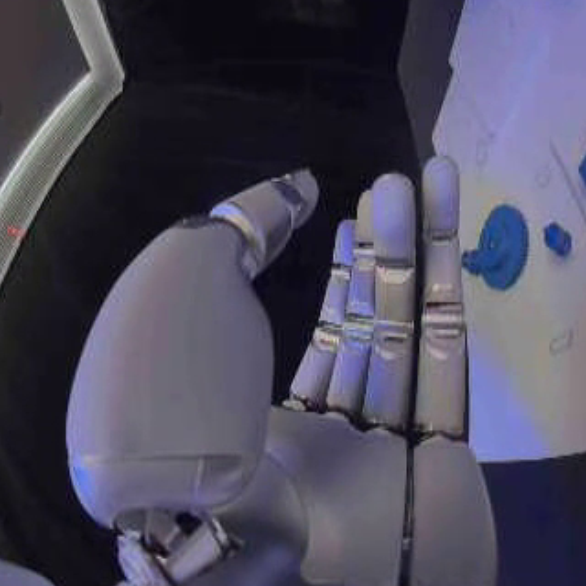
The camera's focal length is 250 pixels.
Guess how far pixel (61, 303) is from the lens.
66.4 centimeters.
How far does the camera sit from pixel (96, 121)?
99.1 centimeters.
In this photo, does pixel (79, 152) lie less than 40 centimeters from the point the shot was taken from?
No.
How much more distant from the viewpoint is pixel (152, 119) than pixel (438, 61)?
59.8 centimeters.
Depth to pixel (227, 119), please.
82.7 centimeters.
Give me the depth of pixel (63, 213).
80.4 centimeters.
